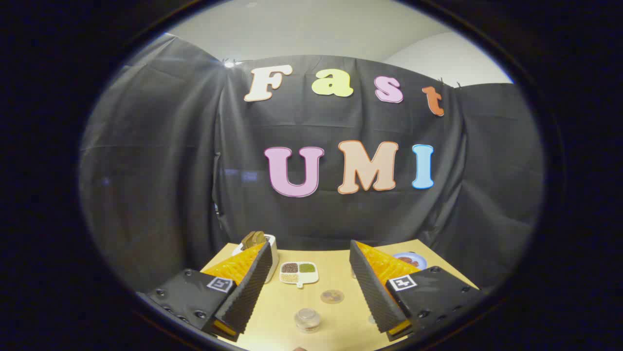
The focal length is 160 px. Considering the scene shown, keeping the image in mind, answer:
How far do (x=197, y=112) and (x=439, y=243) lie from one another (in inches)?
74.99

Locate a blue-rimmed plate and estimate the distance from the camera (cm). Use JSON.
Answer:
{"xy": [411, 260], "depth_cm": 57.0}

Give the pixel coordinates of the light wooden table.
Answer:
(340, 317)

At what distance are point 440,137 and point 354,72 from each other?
0.761 metres

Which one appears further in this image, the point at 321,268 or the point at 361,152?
the point at 361,152

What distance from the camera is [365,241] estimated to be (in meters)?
0.862

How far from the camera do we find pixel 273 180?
0.806 metres

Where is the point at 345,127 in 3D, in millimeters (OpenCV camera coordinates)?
(158, -323, 777)

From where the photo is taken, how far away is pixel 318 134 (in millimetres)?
781

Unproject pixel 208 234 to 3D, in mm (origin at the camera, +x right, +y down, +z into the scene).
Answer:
(-585, 328, 681)

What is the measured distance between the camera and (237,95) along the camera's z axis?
74.5 cm

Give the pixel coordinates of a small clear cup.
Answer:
(307, 319)

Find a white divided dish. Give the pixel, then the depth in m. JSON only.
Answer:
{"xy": [299, 273], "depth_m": 0.536}

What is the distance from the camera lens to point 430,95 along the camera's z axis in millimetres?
779

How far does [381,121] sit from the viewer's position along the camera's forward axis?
0.788m

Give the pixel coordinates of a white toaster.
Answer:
(273,251)

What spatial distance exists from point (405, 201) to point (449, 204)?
17.28 inches

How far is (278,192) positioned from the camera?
81.7 centimetres

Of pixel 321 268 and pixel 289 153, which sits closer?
pixel 321 268

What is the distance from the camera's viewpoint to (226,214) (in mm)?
787

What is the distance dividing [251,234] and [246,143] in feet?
1.741
